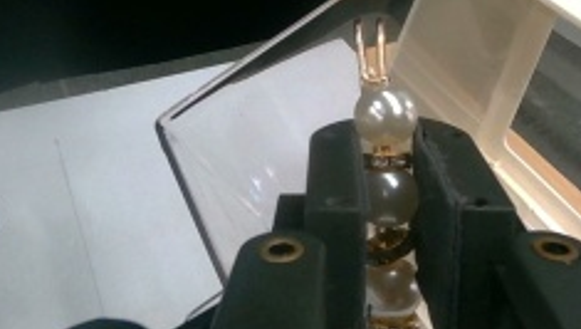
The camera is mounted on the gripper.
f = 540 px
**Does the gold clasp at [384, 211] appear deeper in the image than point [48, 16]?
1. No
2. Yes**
1. No

